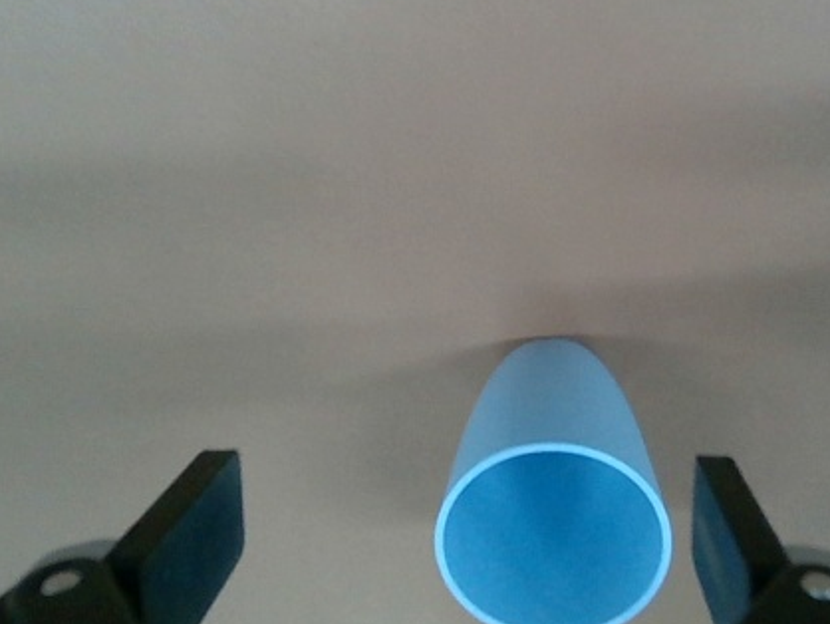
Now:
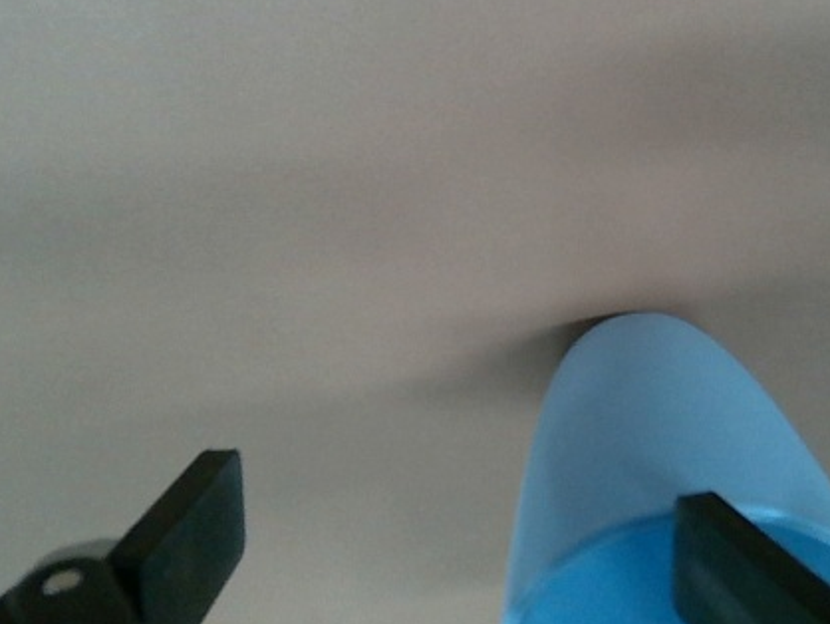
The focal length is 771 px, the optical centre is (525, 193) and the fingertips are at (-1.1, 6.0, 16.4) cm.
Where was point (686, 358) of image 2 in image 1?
[587, 376]
